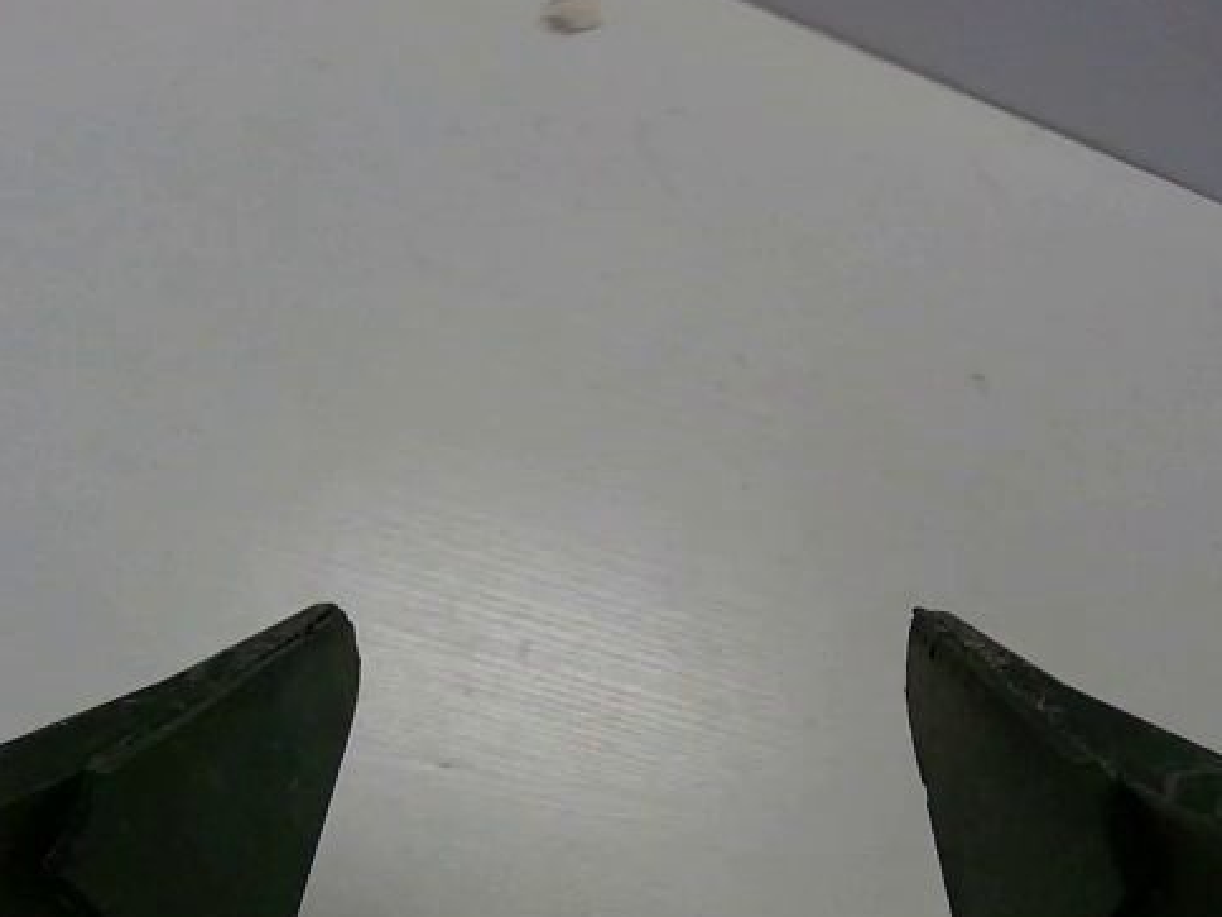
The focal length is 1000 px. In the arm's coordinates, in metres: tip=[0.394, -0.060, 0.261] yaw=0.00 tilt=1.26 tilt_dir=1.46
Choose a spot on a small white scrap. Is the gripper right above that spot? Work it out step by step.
Small white scrap: pixel (571, 16)
Where the gripper would land: (442, 785)
Gap right in the image ~ 0.029 m
Gap up in the image ~ 0.365 m
Image right, in the arm's axes = (cos(yaw), sin(yaw)) = (cos(0.00), sin(0.00)) = (1.000, 0.000)
Image up, in the arm's axes = (-sin(yaw), cos(yaw)) = (0.000, 1.000)
Move = gap right * image right + gap up * image up = 0.029 * (1.000, 0.000) + 0.365 * (0.000, 1.000) = (0.029, 0.365) m
Goal = tip + move = (0.394, -0.060) + (0.029, 0.365) = (0.423, 0.305) m
Distance to move = sqrt(0.029**2 + 0.365**2) = 0.366 m
Lined up (within 0.02 m)? 0.366 >= 0.02, so no
